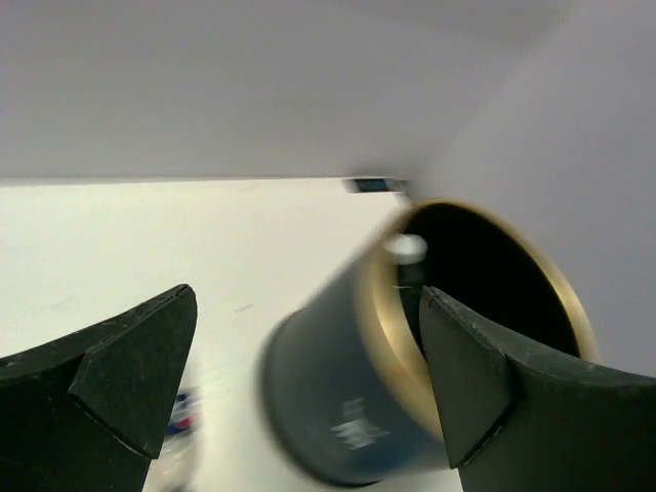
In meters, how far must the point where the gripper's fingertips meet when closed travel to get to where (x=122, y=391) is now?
0.070

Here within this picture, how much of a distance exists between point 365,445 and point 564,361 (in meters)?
0.294

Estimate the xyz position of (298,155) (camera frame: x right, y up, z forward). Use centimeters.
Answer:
(-3.5, 15.4, 65.6)

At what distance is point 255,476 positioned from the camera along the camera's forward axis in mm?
438

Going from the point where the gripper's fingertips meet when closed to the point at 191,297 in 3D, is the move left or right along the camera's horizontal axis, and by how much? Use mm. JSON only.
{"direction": "left", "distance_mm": 41}

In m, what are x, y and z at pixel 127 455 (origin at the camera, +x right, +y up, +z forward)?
(-0.047, -0.051, 0.098)

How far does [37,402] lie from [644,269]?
0.669m

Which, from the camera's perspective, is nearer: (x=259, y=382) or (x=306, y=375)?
(x=306, y=375)

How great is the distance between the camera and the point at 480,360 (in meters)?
0.091

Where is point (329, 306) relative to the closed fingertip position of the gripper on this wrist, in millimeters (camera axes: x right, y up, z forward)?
(13, -33, 201)

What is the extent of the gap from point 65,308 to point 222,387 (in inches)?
7.73

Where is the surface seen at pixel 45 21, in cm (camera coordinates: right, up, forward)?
(-24.3, 20.3, 35.3)

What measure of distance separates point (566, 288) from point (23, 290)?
1.841 feet

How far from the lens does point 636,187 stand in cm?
53.0

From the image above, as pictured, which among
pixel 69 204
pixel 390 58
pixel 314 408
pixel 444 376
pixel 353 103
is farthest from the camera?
pixel 353 103

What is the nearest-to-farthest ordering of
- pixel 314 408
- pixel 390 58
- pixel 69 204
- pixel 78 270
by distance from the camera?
pixel 314 408
pixel 78 270
pixel 69 204
pixel 390 58

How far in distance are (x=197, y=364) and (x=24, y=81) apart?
1.126ft

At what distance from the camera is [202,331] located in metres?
0.493

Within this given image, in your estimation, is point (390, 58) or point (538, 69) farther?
point (538, 69)

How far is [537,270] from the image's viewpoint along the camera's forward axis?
0.394 metres

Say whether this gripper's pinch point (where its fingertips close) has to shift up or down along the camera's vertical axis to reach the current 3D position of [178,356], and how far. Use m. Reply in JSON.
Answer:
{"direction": "down", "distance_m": 0.018}

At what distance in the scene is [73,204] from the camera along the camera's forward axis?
1.652 feet

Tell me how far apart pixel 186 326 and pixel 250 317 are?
40.0 centimetres

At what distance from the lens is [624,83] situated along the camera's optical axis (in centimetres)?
52.7

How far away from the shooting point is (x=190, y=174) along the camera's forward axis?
59.8 centimetres

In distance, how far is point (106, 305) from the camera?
0.460m
